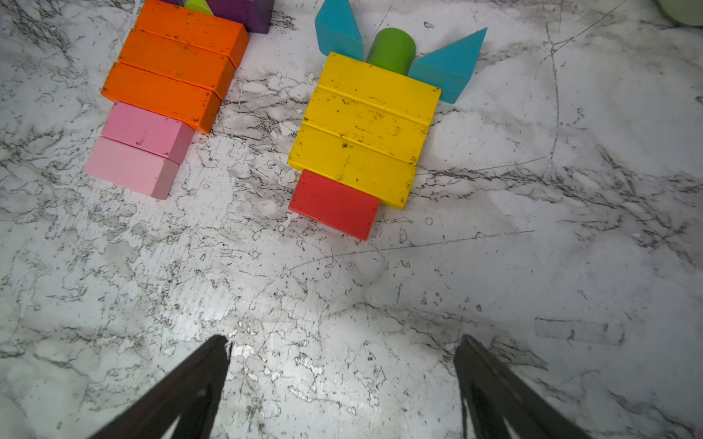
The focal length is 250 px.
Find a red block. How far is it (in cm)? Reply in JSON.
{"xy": [326, 200], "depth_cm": 17.7}
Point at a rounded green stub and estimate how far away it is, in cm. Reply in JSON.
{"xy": [391, 55], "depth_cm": 19.0}
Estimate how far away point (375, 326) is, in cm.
17.7
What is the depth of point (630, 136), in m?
0.19
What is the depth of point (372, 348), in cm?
17.5
